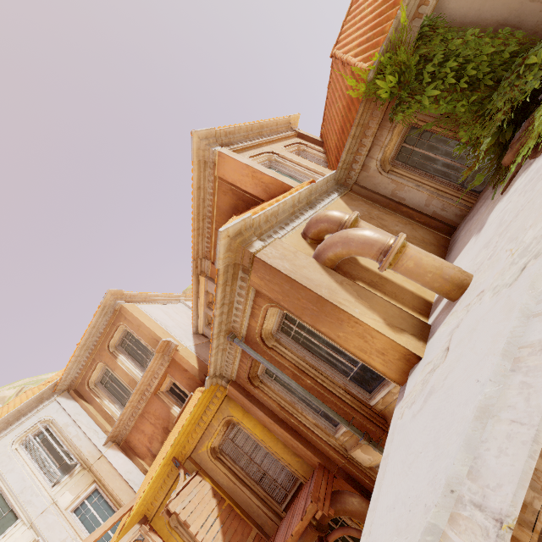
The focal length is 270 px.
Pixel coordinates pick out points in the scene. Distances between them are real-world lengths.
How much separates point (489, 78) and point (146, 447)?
687 inches

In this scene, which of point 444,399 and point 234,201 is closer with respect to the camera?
point 444,399

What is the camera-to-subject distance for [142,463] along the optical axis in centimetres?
1232

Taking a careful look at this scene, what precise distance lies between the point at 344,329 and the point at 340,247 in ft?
4.77

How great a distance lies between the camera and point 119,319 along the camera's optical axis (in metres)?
13.6

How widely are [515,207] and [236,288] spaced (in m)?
5.11

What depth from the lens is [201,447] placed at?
9.28 meters

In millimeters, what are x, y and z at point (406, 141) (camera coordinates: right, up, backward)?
(3875, 3729, -7773)

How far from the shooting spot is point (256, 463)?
8.68 meters

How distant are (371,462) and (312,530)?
2207 mm

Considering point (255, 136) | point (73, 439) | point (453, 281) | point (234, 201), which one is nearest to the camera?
point (453, 281)

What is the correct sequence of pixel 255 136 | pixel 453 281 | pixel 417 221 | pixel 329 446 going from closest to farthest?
pixel 453 281 < pixel 329 446 < pixel 417 221 < pixel 255 136

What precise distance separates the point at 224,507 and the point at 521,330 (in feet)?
33.1

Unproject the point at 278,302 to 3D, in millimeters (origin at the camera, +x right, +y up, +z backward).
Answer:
(143, -630, -5375)

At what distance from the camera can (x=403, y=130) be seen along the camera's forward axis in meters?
7.54

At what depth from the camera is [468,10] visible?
19.7 feet

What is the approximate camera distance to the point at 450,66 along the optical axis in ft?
19.9

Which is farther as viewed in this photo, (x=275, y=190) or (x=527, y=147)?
(x=275, y=190)

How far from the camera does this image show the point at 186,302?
60.4ft

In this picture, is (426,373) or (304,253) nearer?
(426,373)

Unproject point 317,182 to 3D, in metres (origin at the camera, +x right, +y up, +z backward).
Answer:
(1.27, 2.43, -7.43)

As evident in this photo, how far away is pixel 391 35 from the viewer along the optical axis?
6262 mm

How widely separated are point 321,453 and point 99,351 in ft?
38.9
